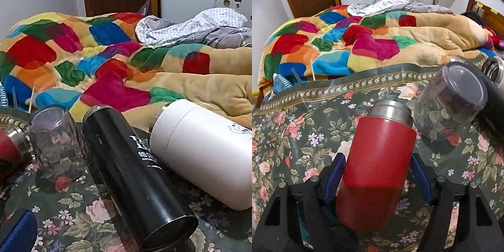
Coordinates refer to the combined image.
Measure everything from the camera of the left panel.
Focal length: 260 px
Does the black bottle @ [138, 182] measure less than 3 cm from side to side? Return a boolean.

False

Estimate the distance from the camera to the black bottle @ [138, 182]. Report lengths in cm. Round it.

24 cm, roughly.

